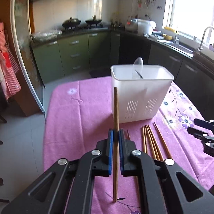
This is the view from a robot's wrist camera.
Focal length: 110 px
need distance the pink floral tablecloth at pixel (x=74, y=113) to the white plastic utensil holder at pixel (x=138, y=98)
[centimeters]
They're about 21.3 cm apart.
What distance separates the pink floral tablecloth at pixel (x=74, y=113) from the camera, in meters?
It's roughly 0.344 m from the lens.
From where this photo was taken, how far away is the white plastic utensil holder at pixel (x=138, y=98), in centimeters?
The camera is 23.9 cm from the white plastic utensil holder at pixel (x=138, y=98).
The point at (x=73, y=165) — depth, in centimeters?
Around 7.2 cm.
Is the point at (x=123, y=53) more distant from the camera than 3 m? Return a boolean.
False
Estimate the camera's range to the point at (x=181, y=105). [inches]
Somewhere near 14.3 in.
